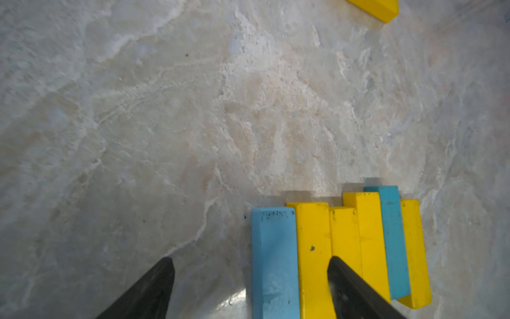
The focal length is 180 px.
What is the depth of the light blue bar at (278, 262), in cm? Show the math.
Actual size: about 3.1 cm
Edge pixels: (252, 264), (297, 262)
Size in the image = sqrt((297 - 252)^2 + (264 - 262)^2) = 45 px
Distance = focal length * actual size / size in the image = 180 * 3.1 / 45 = 12.4 cm
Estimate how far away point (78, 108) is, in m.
0.099
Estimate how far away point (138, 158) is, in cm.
10.7
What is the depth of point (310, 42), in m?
0.172
